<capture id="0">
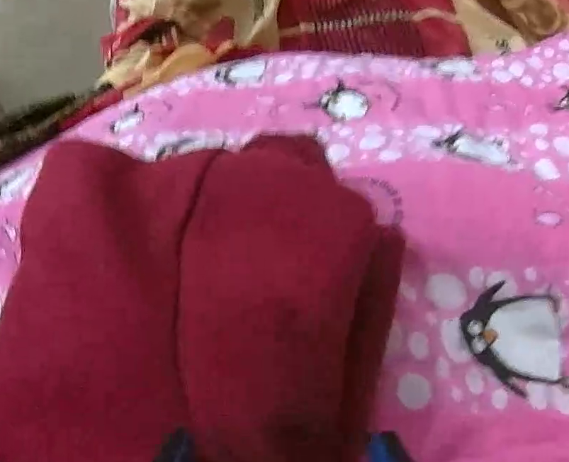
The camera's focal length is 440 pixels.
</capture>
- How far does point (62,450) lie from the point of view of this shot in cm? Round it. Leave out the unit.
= 13
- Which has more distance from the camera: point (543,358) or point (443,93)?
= point (443,93)
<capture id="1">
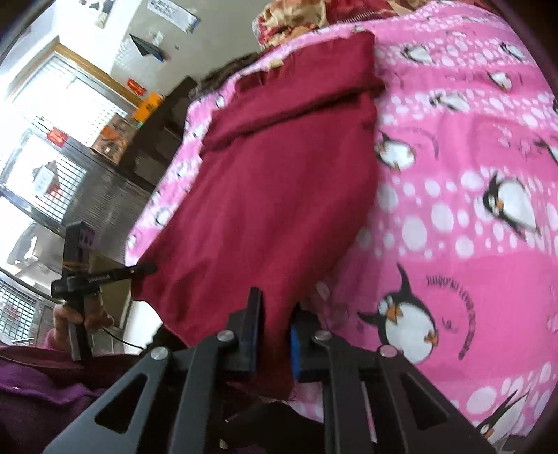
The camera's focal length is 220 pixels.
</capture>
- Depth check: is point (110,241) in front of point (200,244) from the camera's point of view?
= No.
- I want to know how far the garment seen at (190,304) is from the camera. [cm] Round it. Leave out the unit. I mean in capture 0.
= 15
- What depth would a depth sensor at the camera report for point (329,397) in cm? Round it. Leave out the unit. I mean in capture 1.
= 5
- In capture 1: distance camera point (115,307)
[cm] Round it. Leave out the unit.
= 195
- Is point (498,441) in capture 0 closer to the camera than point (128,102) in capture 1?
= Yes.
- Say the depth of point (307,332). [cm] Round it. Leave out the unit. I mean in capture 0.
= 14
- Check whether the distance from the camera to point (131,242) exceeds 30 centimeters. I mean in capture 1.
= Yes.
